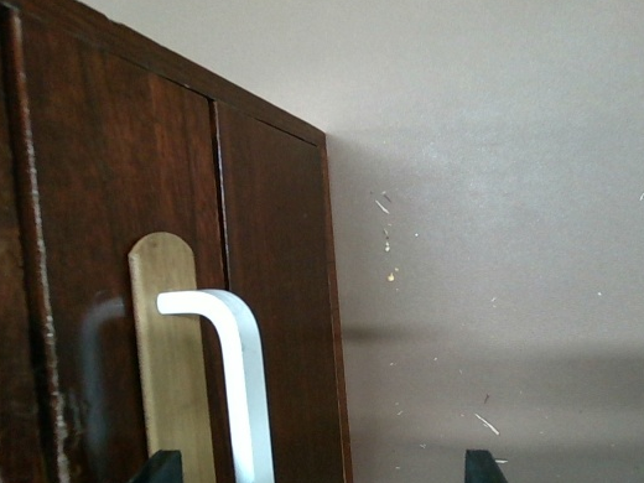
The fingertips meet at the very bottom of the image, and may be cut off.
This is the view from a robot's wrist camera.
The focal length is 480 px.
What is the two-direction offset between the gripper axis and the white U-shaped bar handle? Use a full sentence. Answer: The gripper is lined up with the white U-shaped bar handle once it moves 1 in left and 2 in up.
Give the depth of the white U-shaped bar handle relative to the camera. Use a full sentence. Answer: The distance from the camera to the white U-shaped bar handle comes out to 6 in.
